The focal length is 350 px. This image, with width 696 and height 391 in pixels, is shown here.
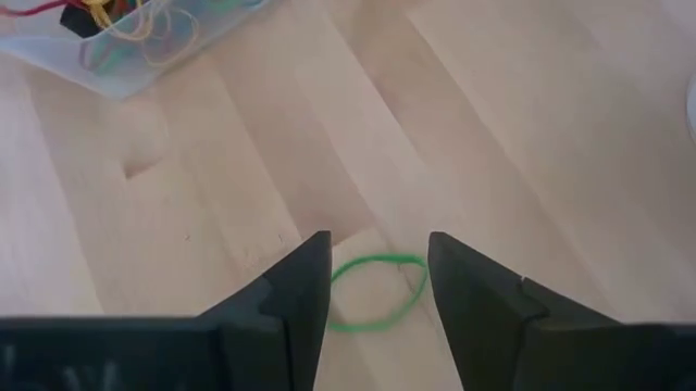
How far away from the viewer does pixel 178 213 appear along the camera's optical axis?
0.24 m

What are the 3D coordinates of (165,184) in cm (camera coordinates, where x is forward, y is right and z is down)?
(24.7, -12.7, -0.8)

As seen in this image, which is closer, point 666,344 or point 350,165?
point 666,344

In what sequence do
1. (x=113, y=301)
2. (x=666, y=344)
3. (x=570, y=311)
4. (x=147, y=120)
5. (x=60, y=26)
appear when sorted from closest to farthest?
(x=666, y=344) → (x=570, y=311) → (x=113, y=301) → (x=147, y=120) → (x=60, y=26)

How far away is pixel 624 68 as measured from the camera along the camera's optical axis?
22.6 centimetres

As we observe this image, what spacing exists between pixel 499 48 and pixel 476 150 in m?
0.08

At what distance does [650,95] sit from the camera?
220mm

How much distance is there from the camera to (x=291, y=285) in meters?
0.07

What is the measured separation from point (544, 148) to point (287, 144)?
16.6cm

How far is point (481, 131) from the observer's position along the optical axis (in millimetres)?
228

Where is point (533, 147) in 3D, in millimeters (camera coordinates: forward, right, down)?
(222, 118, -30)

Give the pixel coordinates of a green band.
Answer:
(377,292)

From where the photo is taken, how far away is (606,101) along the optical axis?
22.3cm

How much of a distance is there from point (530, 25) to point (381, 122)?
0.12 m

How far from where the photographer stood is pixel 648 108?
219 mm

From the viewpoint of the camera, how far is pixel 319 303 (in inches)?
3.36

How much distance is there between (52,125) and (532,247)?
0.35m

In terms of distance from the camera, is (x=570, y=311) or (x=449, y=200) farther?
(x=449, y=200)
